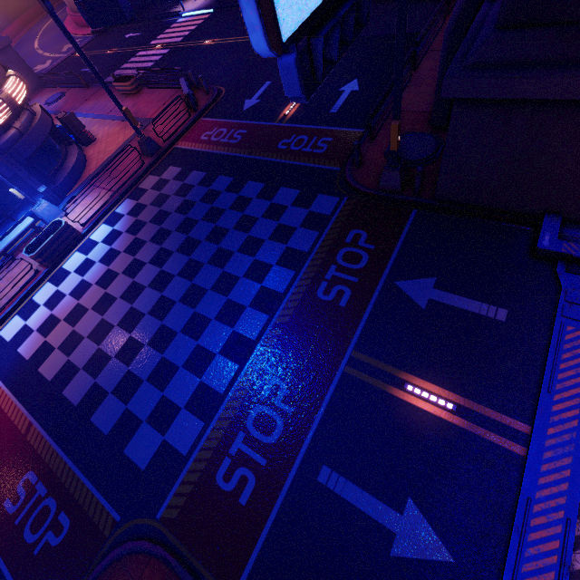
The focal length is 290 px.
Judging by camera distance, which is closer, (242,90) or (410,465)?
(410,465)

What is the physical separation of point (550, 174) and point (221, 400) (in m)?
10.7

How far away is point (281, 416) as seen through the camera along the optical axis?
25.6 ft

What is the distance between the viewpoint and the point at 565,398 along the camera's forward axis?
640cm

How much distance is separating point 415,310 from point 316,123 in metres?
10.8

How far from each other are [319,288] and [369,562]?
21.9 feet

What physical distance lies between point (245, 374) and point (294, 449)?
250 centimetres

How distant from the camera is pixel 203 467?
25.2 feet

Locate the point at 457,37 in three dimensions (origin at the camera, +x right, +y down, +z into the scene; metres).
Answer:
(5.20, -7.85, 9.02)

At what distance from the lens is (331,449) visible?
23.4 ft

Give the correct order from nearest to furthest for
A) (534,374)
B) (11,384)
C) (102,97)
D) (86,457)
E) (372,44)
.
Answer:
(534,374) < (86,457) < (11,384) < (372,44) < (102,97)

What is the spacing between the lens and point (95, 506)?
7.89 meters

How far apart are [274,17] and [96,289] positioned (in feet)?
40.6

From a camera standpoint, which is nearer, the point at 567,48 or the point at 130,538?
the point at 567,48

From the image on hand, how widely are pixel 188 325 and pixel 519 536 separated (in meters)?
9.76

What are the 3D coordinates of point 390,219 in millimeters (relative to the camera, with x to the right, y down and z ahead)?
(3510, -2462, 10164)

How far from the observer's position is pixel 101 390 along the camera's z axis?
31.8 ft

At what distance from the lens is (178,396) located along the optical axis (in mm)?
8875

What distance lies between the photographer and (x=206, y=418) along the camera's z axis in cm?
831

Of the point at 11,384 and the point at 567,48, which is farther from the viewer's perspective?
the point at 11,384

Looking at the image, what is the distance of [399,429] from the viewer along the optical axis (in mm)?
6977

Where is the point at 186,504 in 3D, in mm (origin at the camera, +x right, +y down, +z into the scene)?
(-2628, 5427, 7344)

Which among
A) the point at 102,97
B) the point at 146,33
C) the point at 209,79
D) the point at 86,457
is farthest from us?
the point at 146,33
